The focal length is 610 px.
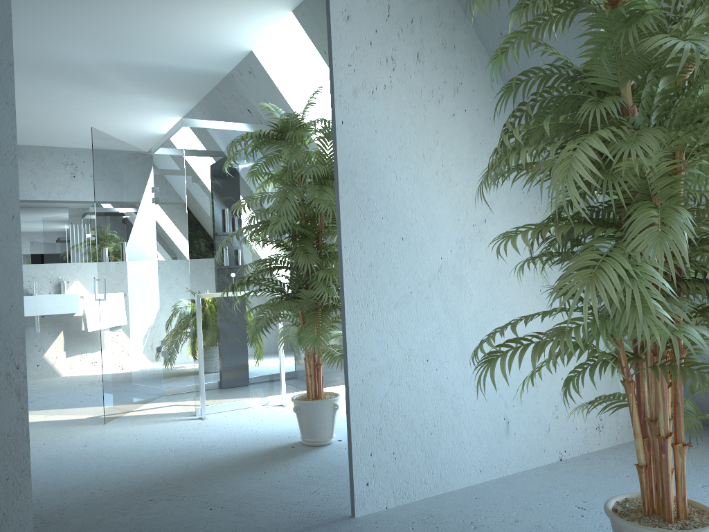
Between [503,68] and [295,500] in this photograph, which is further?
[503,68]

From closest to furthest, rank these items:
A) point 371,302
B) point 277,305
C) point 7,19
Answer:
point 7,19 < point 277,305 < point 371,302

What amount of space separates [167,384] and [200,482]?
36 centimetres

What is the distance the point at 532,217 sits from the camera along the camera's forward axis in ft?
9.56

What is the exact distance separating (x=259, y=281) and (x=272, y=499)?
0.79 metres

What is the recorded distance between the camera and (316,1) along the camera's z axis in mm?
2398

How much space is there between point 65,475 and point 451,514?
4.55ft

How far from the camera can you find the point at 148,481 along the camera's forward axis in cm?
202

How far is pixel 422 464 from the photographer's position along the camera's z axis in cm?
254

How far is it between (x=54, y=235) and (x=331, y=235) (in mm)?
975

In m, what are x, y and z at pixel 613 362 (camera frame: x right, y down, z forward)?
(0.71, 0.26, 1.67)

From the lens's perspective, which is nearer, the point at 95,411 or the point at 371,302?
the point at 95,411

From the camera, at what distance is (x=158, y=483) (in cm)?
203

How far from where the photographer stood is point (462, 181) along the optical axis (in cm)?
271

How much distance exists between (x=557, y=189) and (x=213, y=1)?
1.50 metres

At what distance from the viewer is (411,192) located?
2571 mm

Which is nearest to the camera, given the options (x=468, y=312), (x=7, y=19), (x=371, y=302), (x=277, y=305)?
(x=7, y=19)

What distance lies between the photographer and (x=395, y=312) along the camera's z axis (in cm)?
251

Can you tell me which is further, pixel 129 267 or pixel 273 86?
pixel 273 86

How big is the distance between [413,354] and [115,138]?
1398 millimetres

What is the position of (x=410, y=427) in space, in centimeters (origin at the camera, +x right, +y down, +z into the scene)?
(23, 66, 252)

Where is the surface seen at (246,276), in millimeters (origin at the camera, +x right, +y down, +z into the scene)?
(-391, 36, 2214)

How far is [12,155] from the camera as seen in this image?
1.84m
